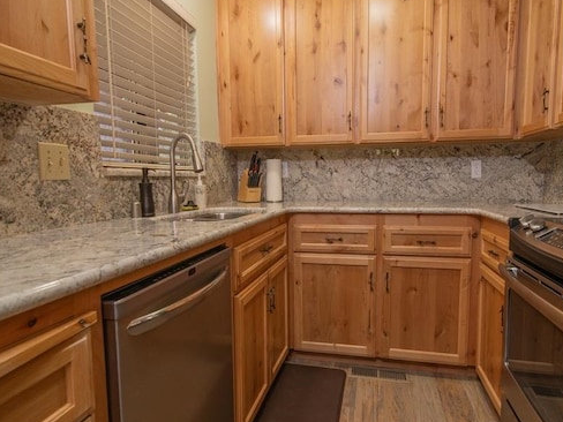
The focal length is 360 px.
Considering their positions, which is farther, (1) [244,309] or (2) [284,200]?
(2) [284,200]

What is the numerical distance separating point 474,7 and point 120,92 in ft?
6.41

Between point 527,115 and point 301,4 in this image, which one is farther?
point 301,4

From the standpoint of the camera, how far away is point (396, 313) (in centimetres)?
204

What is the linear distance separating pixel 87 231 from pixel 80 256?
48 centimetres

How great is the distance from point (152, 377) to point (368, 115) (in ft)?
6.17

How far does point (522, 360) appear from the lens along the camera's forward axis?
1196mm

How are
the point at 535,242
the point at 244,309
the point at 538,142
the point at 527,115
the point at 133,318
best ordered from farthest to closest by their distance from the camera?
the point at 538,142
the point at 527,115
the point at 244,309
the point at 535,242
the point at 133,318

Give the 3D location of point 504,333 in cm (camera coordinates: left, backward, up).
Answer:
(-87, -134, -48)

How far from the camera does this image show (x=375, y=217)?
6.66ft

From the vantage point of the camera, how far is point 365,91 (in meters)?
2.24

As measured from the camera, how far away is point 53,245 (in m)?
1.04

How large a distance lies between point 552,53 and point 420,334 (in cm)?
157

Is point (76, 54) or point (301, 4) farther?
point (301, 4)

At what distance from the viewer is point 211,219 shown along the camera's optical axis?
1905 millimetres

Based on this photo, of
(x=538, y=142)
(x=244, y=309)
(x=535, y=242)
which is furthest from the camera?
(x=538, y=142)

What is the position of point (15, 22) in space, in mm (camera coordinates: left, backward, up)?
(610, -911, 435)

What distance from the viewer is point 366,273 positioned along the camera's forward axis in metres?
2.07

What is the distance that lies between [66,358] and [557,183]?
2.58m

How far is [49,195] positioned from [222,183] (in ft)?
4.32

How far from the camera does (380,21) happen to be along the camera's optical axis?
2170mm

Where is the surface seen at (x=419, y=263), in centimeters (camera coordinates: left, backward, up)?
(-77, -197, -29)

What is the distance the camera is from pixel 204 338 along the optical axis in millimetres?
1135
